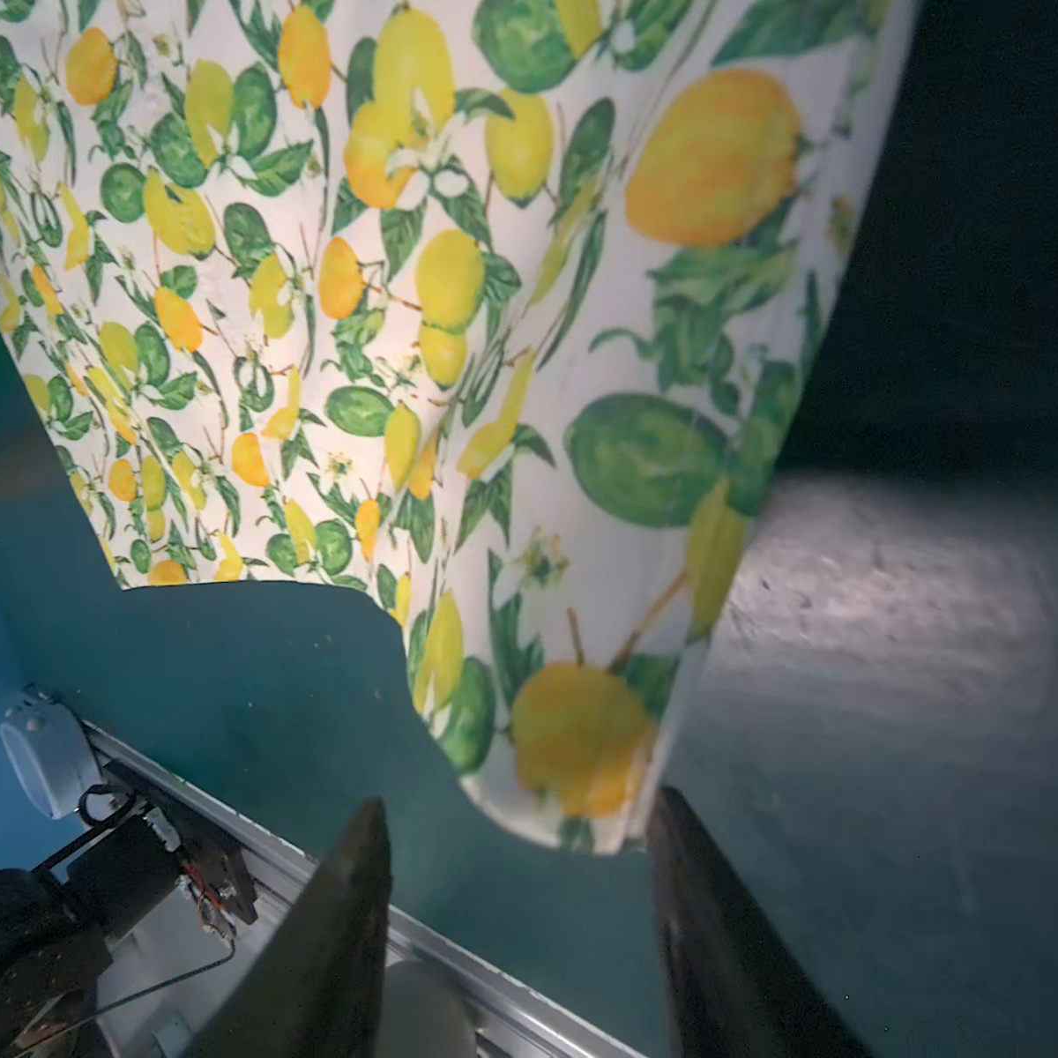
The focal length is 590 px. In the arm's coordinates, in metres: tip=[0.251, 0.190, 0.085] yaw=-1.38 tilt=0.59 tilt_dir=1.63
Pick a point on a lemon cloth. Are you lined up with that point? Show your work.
Lemon cloth: at (406, 273)
Spot straight below the gripper: (686, 620)
Gap right in the image: about -0.079 m
Gap up in the image: about 0.077 m
Image right, in the arm's axes = (cos(yaw), sin(yaw)) = (cos(-1.38), sin(-1.38)) = (0.190, -0.982)
Image up, in the arm's axes = (-sin(yaw), cos(yaw)) = (0.982, 0.190)
Move = gap right * image right + gap up * image up = -0.079 * (0.190, -0.982) + 0.077 * (0.982, 0.190) = (0.061, 0.092) m
Goal = tip + move = (0.251, 0.190) + (0.061, 0.092) = (0.312, 0.282) m
Distance to move = sqrt(0.061^2 + 0.092^2) = 0.110 m
Lined up (within 0.02 m)? 0.110 >= 0.02, so no
